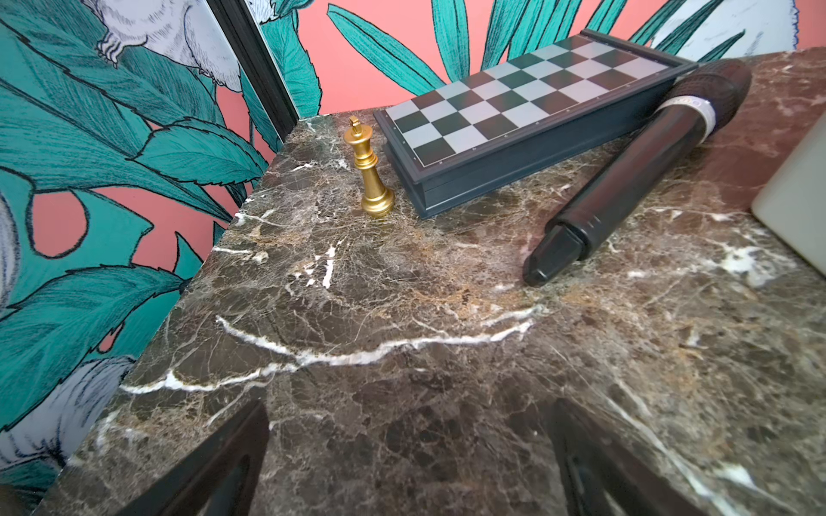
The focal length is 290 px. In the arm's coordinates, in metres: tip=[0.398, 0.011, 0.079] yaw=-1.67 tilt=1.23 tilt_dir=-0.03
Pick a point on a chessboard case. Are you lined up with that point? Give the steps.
Chessboard case: pixel (488, 136)
Going straight down, the gripper lands at: (431, 456)
Gap right in the picture ≈ 0.065 m
Gap up in the picture ≈ 0.193 m
Picture right, in the arm's axes = (cos(yaw), sin(yaw)) = (cos(-1.67), sin(-1.67)) = (-0.099, -0.995)
Picture up, in the arm's axes = (-sin(yaw), cos(yaw)) = (0.995, -0.099)
Move = gap right * picture right + gap up * picture up = 0.065 * (-0.099, -0.995) + 0.193 * (0.995, -0.099) = (0.186, -0.084) m
Target = tip + move = (0.398, 0.011) + (0.186, -0.084) = (0.584, -0.073) m
Distance to move = sqrt(0.186^2 + (-0.084)^2) = 0.204 m
Lined up (within 0.02 m)? 0.204 >= 0.02, so no
